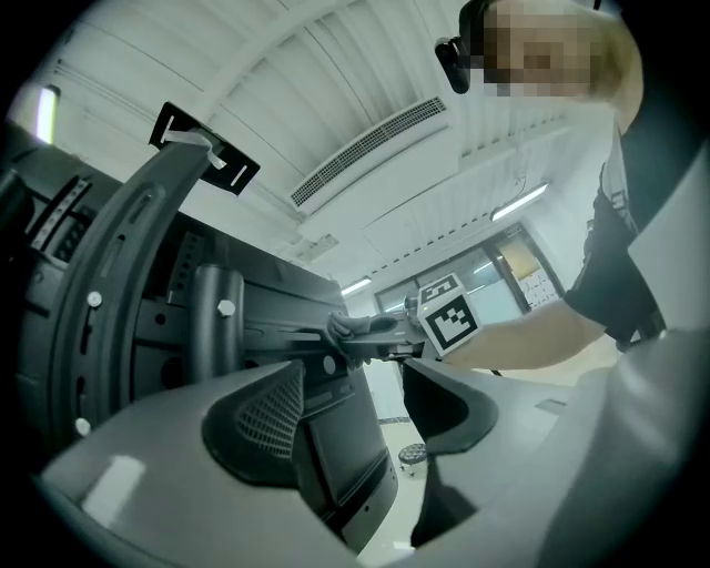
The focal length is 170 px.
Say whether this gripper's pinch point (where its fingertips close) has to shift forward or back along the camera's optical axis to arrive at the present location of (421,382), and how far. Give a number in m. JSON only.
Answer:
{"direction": "back", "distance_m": 0.042}

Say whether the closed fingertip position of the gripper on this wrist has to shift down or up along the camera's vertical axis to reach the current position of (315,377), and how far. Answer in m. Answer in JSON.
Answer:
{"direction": "down", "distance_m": 0.086}

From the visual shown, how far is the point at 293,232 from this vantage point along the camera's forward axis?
161.5 centimetres

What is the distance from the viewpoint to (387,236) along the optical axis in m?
2.568

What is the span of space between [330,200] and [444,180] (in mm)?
1209

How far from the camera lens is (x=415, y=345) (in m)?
0.195

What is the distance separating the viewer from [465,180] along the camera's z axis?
1807mm

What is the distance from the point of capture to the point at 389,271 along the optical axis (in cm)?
352.9

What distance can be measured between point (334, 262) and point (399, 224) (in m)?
1.218

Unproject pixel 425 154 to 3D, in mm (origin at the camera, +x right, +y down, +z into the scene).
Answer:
(579, -1014, 1112)

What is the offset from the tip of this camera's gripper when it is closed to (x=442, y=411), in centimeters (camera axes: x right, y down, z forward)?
(2.7, -0.1, -5.7)

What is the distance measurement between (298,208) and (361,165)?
607 millimetres

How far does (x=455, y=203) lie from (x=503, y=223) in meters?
1.490

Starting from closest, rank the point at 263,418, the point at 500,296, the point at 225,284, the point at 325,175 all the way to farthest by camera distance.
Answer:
the point at 263,418 < the point at 225,284 < the point at 325,175 < the point at 500,296

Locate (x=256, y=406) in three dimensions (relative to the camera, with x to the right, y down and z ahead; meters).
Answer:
(-0.036, 0.048, 0.049)

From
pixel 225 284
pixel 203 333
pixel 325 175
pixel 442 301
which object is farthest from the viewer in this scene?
pixel 325 175

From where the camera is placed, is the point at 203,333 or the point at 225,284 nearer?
the point at 203,333

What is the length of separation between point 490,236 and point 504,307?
1.472 metres

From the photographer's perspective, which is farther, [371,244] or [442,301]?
[371,244]

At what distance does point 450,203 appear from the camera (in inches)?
85.87

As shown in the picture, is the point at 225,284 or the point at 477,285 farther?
the point at 477,285

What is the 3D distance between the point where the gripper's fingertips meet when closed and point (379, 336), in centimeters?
11.9

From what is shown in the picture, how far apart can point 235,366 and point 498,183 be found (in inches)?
132.30

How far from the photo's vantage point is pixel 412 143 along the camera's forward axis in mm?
1040

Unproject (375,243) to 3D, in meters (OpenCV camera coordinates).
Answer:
(0.350, -0.588, 2.659)

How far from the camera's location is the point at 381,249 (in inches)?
111.73

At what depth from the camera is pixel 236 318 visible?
11.8 cm
